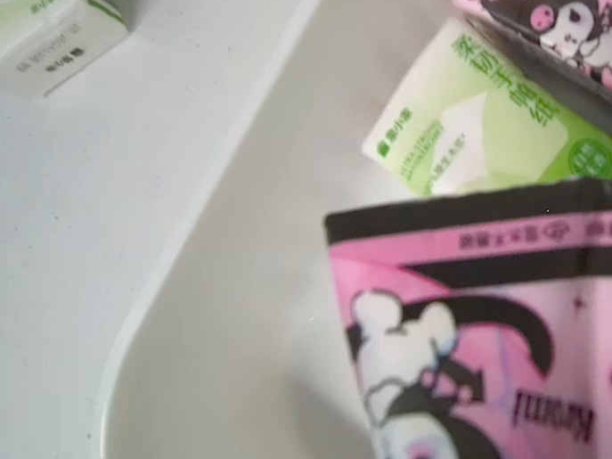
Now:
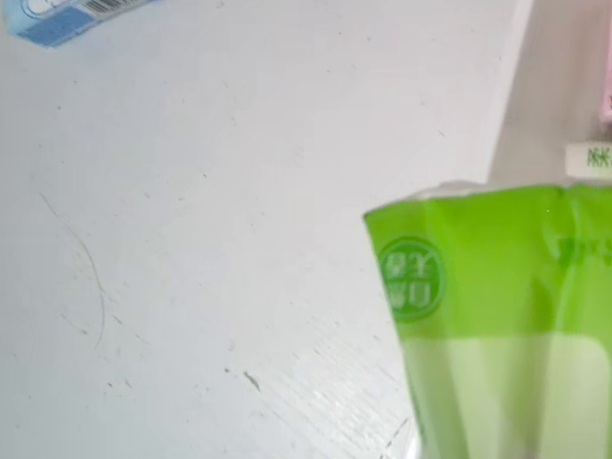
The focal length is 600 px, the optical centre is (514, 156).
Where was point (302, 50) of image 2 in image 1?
[158, 67]
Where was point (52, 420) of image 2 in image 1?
out of view
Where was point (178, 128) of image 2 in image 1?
[25, 167]
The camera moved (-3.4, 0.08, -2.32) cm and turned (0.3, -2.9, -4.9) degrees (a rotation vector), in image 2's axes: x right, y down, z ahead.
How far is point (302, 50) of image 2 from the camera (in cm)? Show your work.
Match in image 1: (158, 67)
Lens distortion: small, but non-square pixels can throw off triangulation
Depth by eye ~ 28.4 cm
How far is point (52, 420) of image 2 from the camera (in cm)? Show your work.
Match in image 1: out of view, so can't triangulate
Depth by eye ~ 27.8 cm
